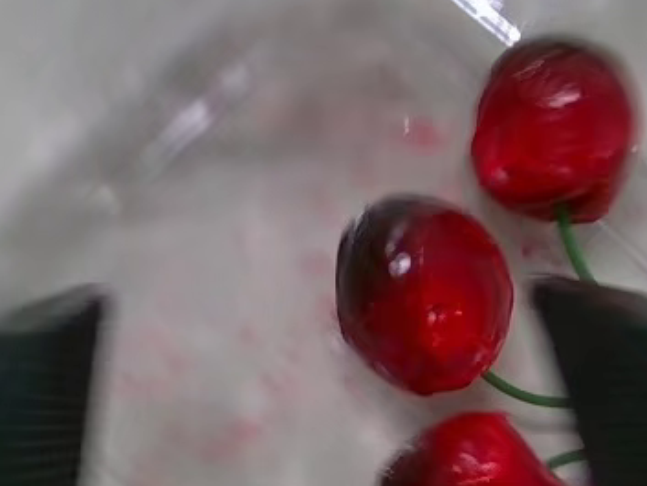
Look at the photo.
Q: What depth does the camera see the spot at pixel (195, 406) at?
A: around 5.2 inches
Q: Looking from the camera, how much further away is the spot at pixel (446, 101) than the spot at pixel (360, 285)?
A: around 1.0 inches
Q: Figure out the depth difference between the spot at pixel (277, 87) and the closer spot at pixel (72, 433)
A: around 2.2 inches
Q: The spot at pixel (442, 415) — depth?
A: around 5.4 inches
